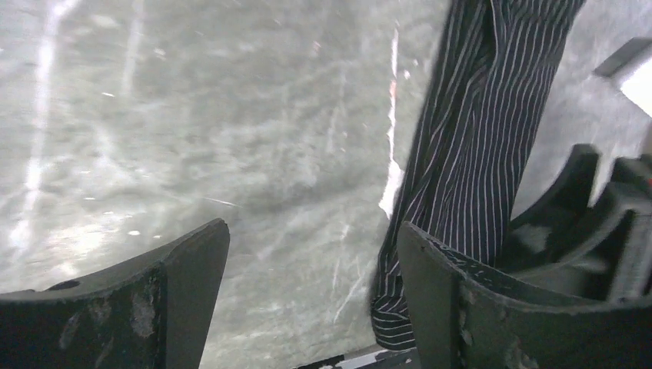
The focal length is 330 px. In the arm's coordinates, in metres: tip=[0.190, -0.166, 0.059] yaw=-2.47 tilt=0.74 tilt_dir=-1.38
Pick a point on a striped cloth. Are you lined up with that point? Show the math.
Striped cloth: at (503, 38)
Spot straight below the gripper: (282, 197)
Offset right in the image ~ 0.148 m
Offset up in the image ~ 0.096 m
Image right, in the arm's axes = (cos(yaw), sin(yaw)) = (cos(-2.47), sin(-2.47)) = (-0.783, -0.622)
Image up, in the arm's axes = (-sin(yaw), cos(yaw)) = (0.622, -0.783)
Move = offset right * image right + offset up * image up = 0.148 * (-0.783, -0.622) + 0.096 * (0.622, -0.783) = (-0.056, -0.167) m
Goal = tip + move = (0.190, -0.166) + (-0.056, -0.167) = (0.134, -0.333) m
Length of the move = sqrt((-0.056)**2 + (-0.167)**2) = 0.176 m
Lined up (within 0.02 m)? 0.176 >= 0.02, so no
